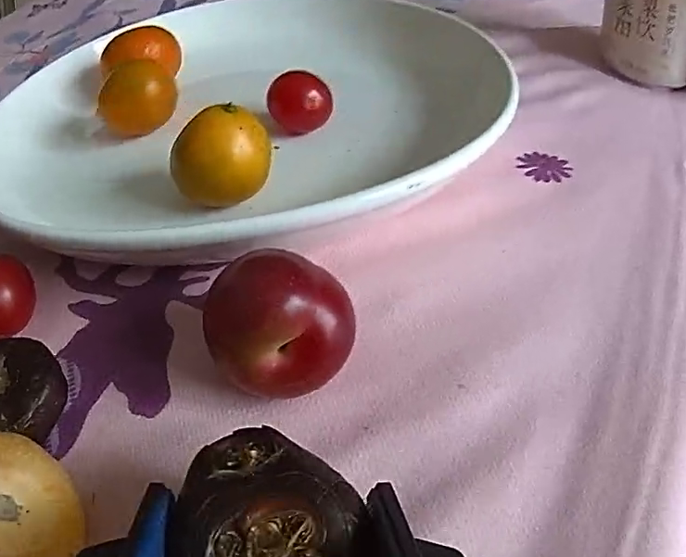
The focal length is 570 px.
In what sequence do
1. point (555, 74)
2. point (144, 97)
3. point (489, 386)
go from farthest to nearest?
point (555, 74)
point (144, 97)
point (489, 386)

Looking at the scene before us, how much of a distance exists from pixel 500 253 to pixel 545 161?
0.232 feet

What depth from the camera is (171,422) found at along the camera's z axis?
0.156m

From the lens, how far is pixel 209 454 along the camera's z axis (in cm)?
11.3

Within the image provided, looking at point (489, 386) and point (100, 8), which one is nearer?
point (489, 386)

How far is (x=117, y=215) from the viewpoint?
0.699ft

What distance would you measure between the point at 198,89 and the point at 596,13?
1.055 ft

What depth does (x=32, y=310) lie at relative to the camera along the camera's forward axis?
0.181 meters

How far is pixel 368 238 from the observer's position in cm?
20.7

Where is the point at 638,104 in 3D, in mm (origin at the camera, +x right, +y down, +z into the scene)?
(171, -104, 288)

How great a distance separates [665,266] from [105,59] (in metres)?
0.287

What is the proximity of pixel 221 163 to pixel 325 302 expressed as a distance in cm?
7.3

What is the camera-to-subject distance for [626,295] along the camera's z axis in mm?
183

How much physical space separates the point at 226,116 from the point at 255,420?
10.5 cm

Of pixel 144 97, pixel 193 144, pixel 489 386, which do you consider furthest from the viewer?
pixel 144 97

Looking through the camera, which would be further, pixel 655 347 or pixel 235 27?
pixel 235 27

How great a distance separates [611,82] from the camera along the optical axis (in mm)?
307

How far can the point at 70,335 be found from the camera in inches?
7.09

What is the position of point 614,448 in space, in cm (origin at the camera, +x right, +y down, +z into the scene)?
(7.7, 4.4, 14.2)

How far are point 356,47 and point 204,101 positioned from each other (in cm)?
9.4

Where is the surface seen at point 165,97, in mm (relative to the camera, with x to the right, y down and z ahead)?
(-82, -88, 254)

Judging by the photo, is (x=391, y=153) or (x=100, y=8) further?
(x=100, y=8)

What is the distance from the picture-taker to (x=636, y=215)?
21.4 centimetres
